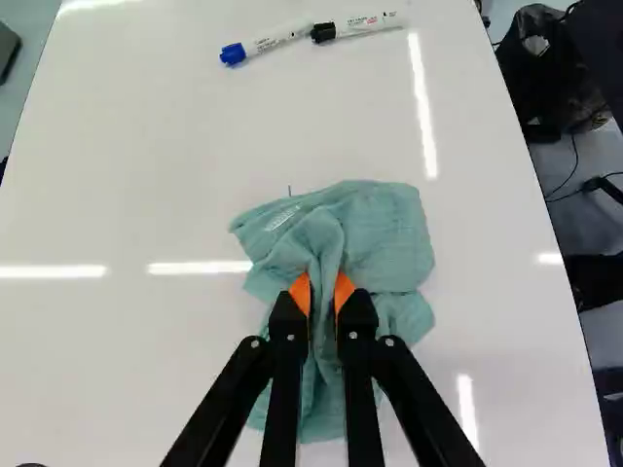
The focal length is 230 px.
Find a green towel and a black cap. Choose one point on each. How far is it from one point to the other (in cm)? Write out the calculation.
Green towel: pixel (376, 238), depth ≈ 20.0 cm
Black cap: pixel (324, 31), depth ≈ 27.7 cm
Gap in the image plane ≈ 25.6 cm
Depth gap = 27.7 − 20.0 = 7.7 cm
Straight-line distance = √(gap in the image plane² + depth gap²) = √(25.6² + 7.7²) = 26.7 cm
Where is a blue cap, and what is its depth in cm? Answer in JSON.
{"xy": [235, 53], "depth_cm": 27.2}
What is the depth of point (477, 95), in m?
0.268
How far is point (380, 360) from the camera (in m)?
0.117
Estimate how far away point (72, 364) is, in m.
0.209
